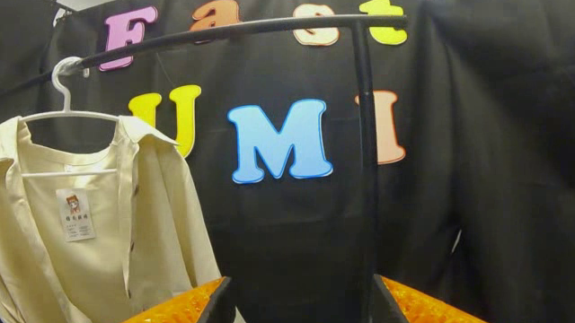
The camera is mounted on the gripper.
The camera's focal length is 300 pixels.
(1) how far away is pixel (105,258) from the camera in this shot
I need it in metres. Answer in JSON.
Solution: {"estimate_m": 0.361}
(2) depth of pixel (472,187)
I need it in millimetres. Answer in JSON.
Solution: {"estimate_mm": 876}
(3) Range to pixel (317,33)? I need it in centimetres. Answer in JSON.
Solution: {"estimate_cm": 103.8}
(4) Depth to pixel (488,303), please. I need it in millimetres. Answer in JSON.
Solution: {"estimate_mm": 694}
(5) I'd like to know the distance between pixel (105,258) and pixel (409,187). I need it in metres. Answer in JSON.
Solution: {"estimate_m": 0.999}
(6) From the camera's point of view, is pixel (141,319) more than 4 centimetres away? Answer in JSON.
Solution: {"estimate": true}
